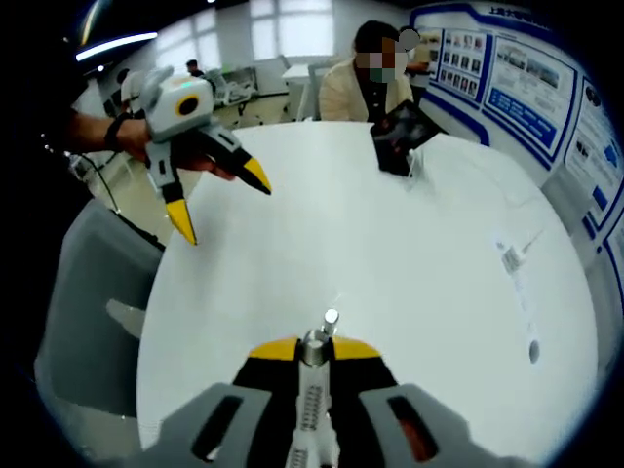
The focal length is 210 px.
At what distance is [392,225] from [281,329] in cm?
21.2

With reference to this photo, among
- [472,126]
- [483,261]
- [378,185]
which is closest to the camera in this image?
[483,261]

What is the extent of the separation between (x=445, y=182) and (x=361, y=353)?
427mm

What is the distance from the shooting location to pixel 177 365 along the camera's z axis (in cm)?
17.0

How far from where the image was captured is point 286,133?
495 mm

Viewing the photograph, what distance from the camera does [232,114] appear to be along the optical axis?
2.821 m

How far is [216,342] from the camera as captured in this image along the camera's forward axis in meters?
0.193

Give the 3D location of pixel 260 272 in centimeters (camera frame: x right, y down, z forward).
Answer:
(-6.8, 3.8, 24.9)

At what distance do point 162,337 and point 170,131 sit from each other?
0.812 feet

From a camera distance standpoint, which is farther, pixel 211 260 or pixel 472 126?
pixel 472 126

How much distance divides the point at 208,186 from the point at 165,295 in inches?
9.15

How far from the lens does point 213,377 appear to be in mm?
168

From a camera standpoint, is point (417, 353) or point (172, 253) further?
point (172, 253)

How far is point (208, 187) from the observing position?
359mm

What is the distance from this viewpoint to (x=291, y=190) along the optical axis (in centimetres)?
34.3

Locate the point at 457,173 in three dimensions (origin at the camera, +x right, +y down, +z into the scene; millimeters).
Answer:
(352, -170, 396)

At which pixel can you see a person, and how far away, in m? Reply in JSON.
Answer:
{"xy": [375, 83], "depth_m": 0.590}

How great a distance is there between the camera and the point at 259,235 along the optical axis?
0.934 feet
